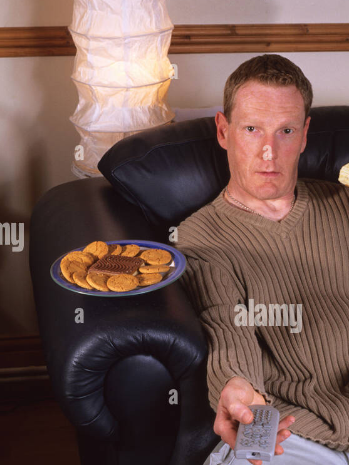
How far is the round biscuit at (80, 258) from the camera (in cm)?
163.4
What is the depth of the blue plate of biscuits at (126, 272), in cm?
162.5
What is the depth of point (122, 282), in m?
1.568
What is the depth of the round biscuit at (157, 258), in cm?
168.8
